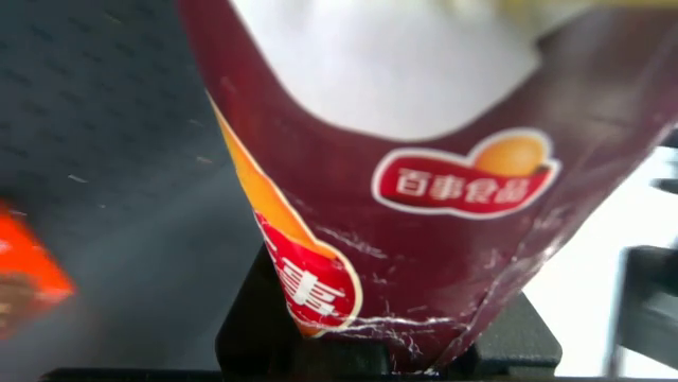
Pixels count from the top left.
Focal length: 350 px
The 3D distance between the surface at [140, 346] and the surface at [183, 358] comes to 1.4in.
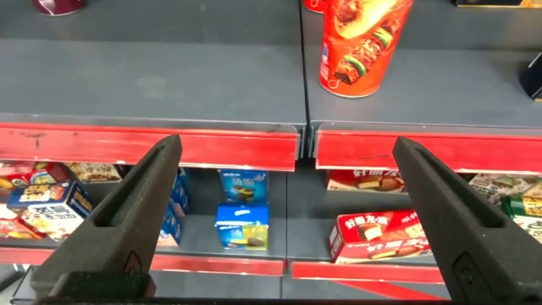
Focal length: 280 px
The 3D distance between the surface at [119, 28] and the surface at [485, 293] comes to 17.4in.
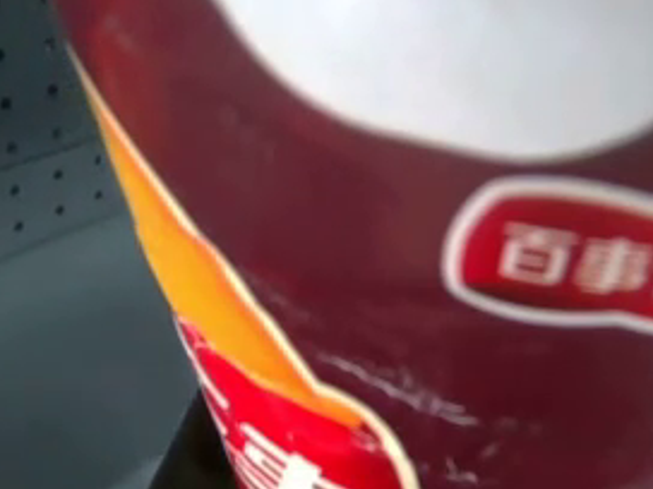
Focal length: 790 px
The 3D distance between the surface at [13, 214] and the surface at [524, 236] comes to 15.9in.
